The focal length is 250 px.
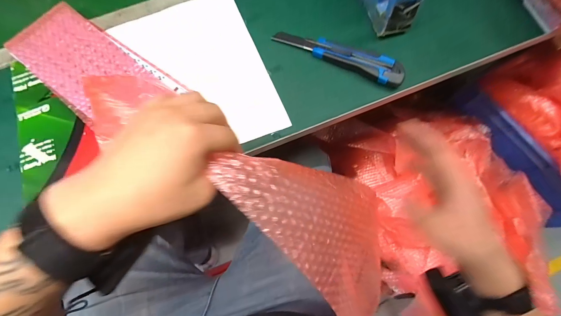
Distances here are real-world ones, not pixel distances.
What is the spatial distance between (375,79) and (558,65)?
0.73m

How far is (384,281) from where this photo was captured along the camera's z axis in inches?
29.62

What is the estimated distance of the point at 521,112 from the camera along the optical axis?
72.2 cm

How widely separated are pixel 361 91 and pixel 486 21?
298mm

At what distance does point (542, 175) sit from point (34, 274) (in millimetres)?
1091

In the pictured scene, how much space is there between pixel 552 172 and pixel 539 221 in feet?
0.47

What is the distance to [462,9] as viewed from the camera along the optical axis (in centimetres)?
48.4

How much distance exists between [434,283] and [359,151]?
56.6cm

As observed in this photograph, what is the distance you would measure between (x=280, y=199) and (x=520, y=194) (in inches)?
33.53

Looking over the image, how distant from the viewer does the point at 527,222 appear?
0.72 metres

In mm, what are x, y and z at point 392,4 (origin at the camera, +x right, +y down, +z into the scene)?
(160, -220, 359)

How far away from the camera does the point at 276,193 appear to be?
229 millimetres

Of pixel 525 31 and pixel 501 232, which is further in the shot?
pixel 501 232

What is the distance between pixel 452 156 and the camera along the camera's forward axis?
2.766 ft

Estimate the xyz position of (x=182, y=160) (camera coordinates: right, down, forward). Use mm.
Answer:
(-71, 2, 180)

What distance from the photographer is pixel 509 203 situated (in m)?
0.74

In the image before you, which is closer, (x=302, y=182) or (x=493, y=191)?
(x=302, y=182)

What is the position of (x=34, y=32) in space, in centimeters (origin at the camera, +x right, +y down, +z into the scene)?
(-41.6, -21.3, 42.3)

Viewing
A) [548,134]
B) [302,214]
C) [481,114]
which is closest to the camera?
[302,214]

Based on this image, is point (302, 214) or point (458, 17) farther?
point (458, 17)

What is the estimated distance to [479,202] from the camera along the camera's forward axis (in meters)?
0.78

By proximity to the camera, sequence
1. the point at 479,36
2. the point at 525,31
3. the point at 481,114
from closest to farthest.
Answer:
the point at 525,31 < the point at 479,36 < the point at 481,114

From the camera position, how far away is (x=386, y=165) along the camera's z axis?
80.1 centimetres
